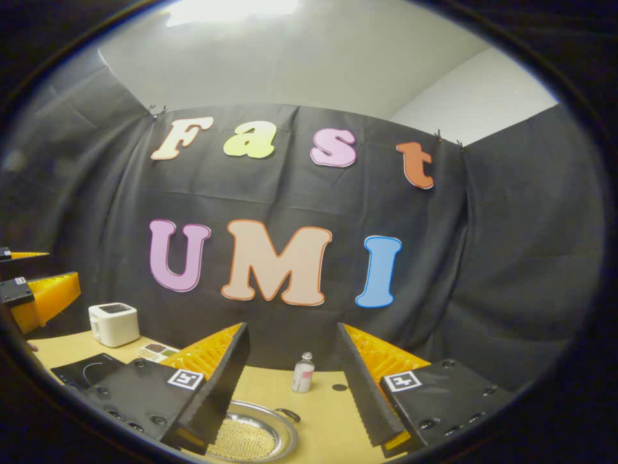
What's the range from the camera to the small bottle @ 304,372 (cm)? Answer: Approx. 49.8 cm
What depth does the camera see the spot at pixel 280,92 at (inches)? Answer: Approx. 65.3 in
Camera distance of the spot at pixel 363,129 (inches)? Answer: Approx. 35.4 in
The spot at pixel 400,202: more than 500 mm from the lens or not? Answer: Yes
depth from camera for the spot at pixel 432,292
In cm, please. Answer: Approx. 76.0 cm
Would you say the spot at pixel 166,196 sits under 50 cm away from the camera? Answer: No
